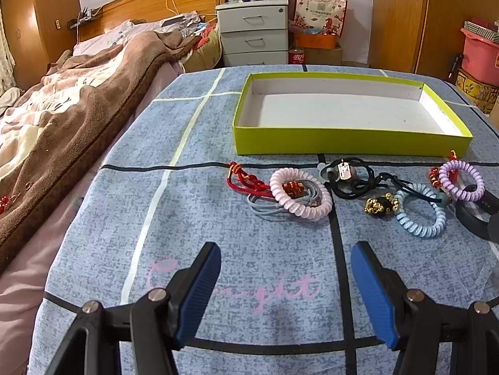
Which side of the frame should the arm head for if it wants to avoid the blue cloth at x=138, y=227: left or right? Return JSON.
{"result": "right"}
A person stands in front of the camera, facing it. Which of their hands, right or left, is nearer to the blue cloth at x=138, y=227? Return JSON.
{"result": "right"}
